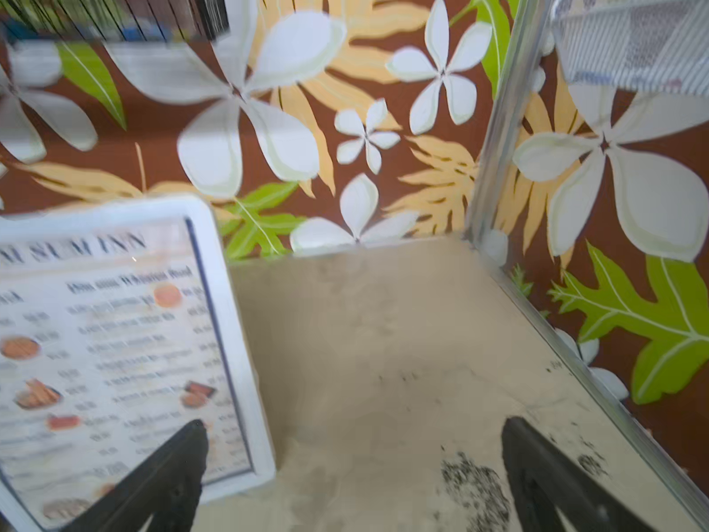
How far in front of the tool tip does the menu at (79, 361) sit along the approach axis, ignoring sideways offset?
About 2.7 inches

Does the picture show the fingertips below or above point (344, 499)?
Above

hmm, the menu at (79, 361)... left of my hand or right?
Left

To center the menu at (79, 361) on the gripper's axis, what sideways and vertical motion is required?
6.3 inches to the left and 1.4 inches down

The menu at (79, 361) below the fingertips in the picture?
No

